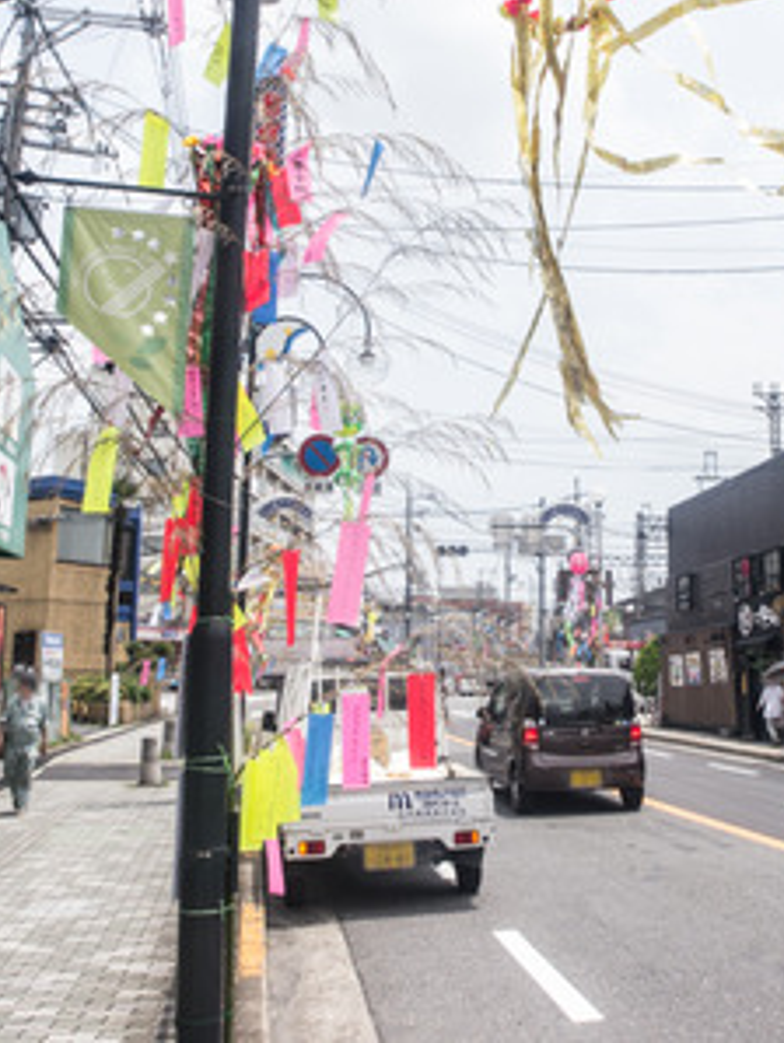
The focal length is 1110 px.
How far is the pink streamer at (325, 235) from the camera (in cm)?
517.6
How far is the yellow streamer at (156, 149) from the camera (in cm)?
510.9
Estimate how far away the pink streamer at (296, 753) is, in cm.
537.1
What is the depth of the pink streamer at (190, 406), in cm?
504.3
